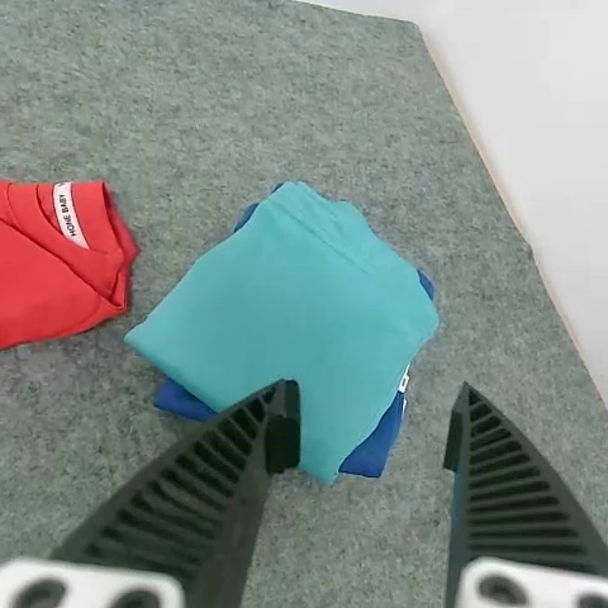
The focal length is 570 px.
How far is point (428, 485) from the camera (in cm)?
39.8
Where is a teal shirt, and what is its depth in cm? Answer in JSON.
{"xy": [289, 318], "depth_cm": 33.9}
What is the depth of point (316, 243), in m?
0.37
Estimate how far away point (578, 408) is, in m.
0.49
